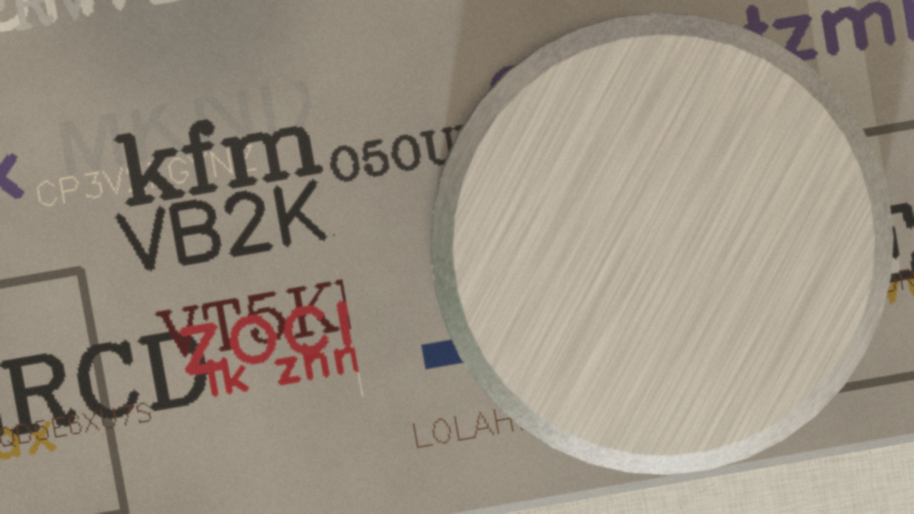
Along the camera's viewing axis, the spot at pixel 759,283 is 0.512 metres out.
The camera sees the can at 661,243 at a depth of 0.512 metres.
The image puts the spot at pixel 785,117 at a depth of 0.511 metres.
